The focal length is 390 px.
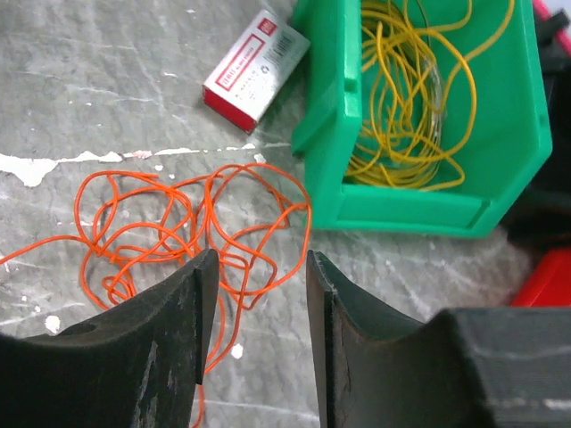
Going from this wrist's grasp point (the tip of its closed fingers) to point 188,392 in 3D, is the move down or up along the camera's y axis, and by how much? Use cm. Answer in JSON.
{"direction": "down", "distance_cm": 2.8}

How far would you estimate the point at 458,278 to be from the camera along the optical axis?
0.27m

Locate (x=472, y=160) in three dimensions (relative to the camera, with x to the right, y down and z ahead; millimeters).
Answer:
(117, -34, 243)

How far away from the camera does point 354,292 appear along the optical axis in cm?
9.7

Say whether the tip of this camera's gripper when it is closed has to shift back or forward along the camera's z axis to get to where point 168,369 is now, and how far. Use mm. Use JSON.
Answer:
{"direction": "back", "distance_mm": 71}

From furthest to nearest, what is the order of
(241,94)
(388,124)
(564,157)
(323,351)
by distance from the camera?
(564,157) > (388,124) > (241,94) > (323,351)

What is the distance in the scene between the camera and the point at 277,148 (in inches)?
9.59

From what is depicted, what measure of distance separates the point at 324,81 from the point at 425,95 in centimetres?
8.7

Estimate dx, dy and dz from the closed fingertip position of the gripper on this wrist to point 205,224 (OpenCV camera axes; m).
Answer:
(-0.036, -0.012, 0.071)

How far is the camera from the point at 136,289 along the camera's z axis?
0.667 feet

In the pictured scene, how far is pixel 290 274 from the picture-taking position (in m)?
0.23

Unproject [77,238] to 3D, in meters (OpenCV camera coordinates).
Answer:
(-0.103, 0.012, 0.187)

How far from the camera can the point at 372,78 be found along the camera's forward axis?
257mm

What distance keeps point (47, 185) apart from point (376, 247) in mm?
195

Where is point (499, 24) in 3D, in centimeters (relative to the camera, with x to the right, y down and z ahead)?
(12.6, -11.2, 22.9)

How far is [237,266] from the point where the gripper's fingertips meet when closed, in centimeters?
7.5

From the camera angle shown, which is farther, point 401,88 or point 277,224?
point 401,88

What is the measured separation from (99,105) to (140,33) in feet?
0.17

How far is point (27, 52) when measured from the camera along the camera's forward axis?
0.682 ft

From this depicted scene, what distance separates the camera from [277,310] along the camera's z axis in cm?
22.5

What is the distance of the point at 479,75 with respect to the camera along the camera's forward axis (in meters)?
0.24

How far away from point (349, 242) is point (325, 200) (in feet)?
0.19

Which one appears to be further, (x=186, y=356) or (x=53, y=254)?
(x=53, y=254)

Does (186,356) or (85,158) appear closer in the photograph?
(186,356)

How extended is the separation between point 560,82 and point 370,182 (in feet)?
0.55

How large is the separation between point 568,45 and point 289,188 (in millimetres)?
238

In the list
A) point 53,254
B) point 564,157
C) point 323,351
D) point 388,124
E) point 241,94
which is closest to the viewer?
point 323,351
